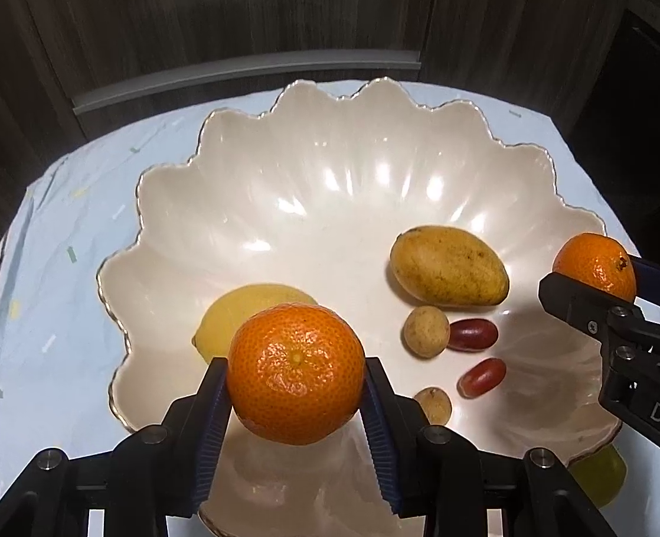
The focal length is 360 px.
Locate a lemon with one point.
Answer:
(234, 316)

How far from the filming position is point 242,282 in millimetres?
215

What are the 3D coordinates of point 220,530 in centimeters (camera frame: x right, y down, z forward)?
(-3.5, 8.9, 9.6)

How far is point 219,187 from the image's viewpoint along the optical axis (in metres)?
0.213

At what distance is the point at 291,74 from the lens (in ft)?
1.664

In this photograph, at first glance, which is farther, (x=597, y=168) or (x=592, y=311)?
(x=597, y=168)

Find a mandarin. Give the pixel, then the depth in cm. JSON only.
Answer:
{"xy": [296, 373], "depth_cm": 9.7}

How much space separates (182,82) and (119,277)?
0.444 metres

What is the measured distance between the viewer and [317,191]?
0.244 m

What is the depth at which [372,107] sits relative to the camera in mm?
239

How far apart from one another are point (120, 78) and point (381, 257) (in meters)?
0.492

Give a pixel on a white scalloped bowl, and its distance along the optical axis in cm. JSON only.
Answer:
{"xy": [299, 181], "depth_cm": 23.9}

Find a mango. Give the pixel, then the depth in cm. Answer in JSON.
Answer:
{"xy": [448, 266], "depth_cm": 19.1}

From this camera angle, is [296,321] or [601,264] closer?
[296,321]

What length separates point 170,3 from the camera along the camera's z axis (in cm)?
36.0

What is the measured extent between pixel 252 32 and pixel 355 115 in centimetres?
33.0

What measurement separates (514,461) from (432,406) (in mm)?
101

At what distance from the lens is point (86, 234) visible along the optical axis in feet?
0.757

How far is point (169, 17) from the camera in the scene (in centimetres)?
37.8

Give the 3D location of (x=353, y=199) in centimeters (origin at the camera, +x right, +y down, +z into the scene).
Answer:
(1.7, -4.8, 25.0)
